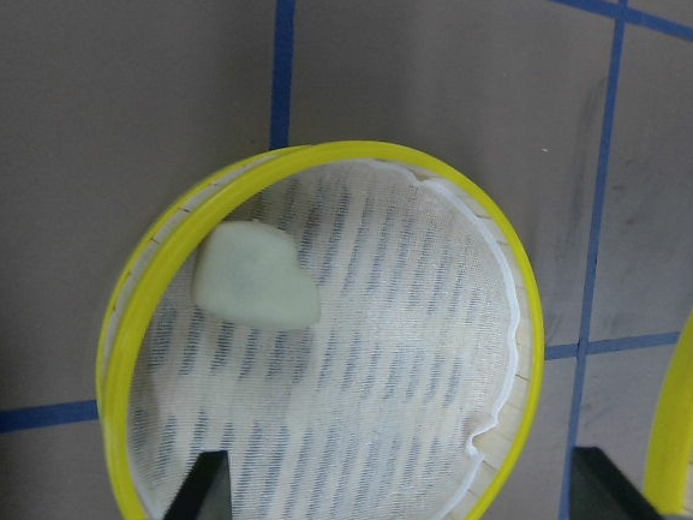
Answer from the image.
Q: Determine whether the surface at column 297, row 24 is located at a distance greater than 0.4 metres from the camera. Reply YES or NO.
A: NO
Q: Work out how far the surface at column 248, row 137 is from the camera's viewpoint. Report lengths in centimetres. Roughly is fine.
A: ~28 centimetres
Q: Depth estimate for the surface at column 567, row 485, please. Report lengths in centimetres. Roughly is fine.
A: ~42 centimetres
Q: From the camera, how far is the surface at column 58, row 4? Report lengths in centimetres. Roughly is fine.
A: ~23 centimetres
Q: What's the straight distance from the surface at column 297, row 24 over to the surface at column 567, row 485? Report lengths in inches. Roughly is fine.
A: ~15 inches
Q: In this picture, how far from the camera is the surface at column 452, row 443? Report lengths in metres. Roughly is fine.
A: ~0.32 metres
